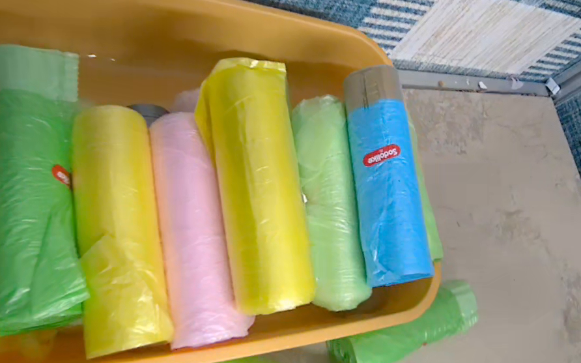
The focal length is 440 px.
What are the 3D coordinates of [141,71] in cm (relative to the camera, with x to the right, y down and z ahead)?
(-11.9, -8.2, 37.0)

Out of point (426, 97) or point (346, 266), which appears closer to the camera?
point (346, 266)

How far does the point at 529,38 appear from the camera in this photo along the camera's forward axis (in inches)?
21.30

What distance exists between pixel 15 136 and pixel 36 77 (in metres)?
0.034

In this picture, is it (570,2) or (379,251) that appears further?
(570,2)

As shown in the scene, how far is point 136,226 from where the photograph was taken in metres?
0.245

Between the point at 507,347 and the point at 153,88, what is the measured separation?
0.418 m

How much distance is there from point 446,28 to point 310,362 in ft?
1.212

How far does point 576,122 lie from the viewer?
0.656 metres

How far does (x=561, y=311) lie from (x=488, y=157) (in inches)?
7.59

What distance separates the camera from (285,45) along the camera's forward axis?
15.49 inches

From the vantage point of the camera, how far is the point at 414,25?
47.4cm

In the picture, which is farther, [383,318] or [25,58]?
[383,318]

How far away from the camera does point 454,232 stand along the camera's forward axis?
46.0 cm

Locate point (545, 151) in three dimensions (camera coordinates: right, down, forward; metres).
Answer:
(0.354, -0.038, 0.582)

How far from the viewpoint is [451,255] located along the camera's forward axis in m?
0.447

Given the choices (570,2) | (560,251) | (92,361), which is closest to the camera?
(92,361)

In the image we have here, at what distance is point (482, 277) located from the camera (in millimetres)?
455

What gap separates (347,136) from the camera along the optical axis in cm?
32.4

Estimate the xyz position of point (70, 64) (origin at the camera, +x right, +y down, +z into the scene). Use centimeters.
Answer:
(-12.5, -6.2, 26.7)

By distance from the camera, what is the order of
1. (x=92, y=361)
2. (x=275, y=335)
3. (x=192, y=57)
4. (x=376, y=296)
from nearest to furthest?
(x=92, y=361) < (x=275, y=335) < (x=376, y=296) < (x=192, y=57)

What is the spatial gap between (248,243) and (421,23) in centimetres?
34.1
